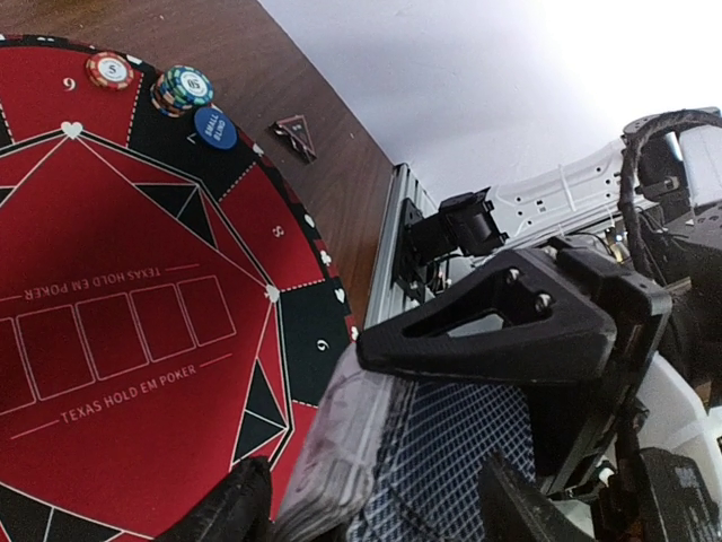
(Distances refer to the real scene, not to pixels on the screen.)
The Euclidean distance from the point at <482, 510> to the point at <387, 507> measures 0.024 meters.
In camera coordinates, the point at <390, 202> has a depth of 0.585 meters.
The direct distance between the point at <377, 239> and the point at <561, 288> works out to 0.394 meters.
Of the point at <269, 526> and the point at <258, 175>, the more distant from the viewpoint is the point at <258, 175>.
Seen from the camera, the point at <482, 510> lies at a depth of 0.078 meters.
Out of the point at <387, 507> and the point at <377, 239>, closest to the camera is the point at <387, 507>.
